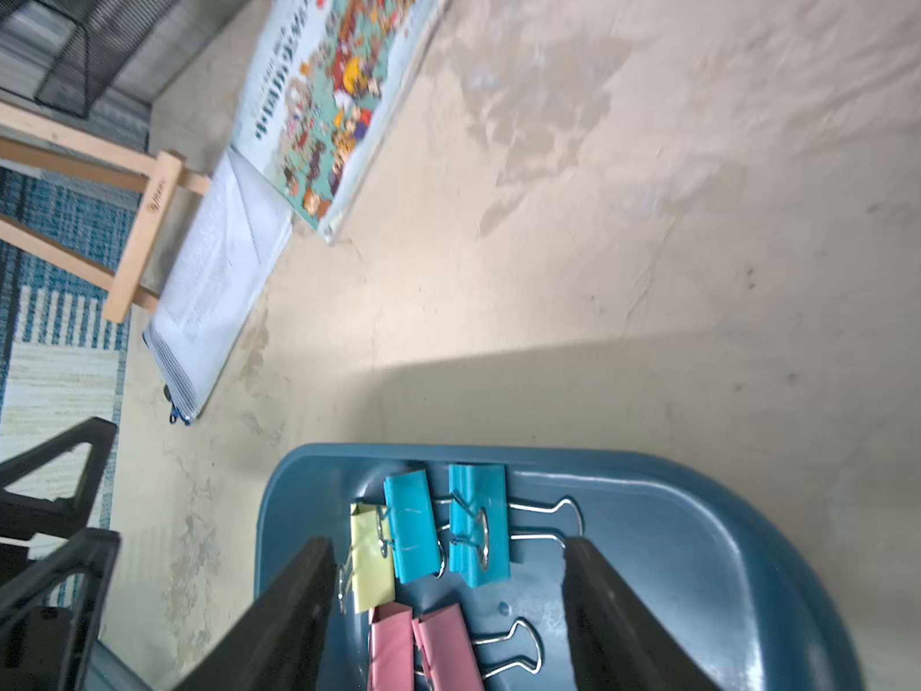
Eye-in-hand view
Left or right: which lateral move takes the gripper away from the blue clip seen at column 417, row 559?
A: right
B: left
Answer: A: right
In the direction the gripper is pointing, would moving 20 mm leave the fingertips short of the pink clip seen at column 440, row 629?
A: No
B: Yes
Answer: B: Yes
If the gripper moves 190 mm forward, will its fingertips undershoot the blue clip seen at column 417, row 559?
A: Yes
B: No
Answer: B: No
